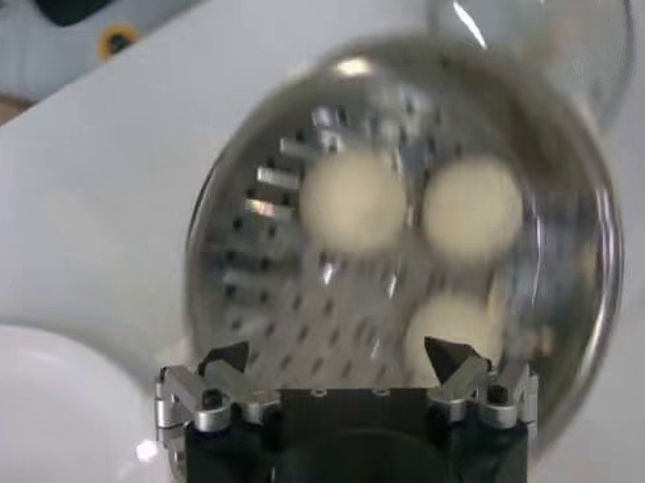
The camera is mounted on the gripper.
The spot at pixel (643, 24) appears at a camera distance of 55.0 cm.
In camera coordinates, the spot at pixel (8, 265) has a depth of 39.2 cm.
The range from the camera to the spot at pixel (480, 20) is 49.5 cm.
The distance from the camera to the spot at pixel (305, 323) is 31.5 cm.
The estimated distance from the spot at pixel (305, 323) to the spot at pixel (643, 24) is 58.5 cm.
